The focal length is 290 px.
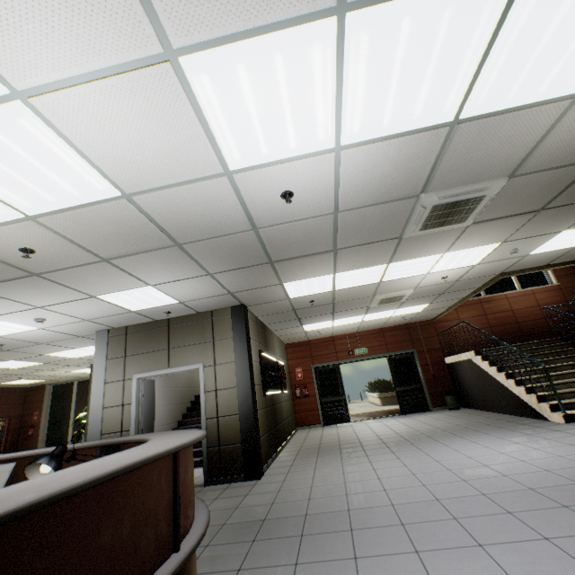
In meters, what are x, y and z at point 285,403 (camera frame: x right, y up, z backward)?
(-0.07, -3.78, -9.34)

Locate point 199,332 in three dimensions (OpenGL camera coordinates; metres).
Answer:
(-1.91, -0.98, -6.20)

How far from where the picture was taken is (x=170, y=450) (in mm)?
1236

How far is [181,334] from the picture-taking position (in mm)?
6238

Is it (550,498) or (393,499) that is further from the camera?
(393,499)

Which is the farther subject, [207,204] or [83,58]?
[207,204]

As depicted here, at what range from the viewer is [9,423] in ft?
37.4

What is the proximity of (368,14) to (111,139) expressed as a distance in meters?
1.89

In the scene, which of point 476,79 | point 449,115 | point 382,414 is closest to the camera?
point 476,79

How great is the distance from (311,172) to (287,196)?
1.17 feet

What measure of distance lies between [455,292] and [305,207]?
656 centimetres

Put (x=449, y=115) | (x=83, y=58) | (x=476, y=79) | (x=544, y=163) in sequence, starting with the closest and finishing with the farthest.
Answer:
1. (x=83, y=58)
2. (x=476, y=79)
3. (x=449, y=115)
4. (x=544, y=163)

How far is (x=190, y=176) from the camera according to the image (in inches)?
102

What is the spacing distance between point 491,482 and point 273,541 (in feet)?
8.76

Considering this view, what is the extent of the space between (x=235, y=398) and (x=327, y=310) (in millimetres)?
3395

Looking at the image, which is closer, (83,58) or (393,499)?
(83,58)

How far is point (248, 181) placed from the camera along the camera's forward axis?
2.76 metres

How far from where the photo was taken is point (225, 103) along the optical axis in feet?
6.58

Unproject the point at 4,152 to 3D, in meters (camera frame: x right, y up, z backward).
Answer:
(-2.08, 0.99, -2.11)

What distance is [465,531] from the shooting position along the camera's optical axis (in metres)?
2.53

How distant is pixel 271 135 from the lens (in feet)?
7.56

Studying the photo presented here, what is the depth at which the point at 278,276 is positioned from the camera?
5105 millimetres

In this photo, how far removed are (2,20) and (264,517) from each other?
186 inches
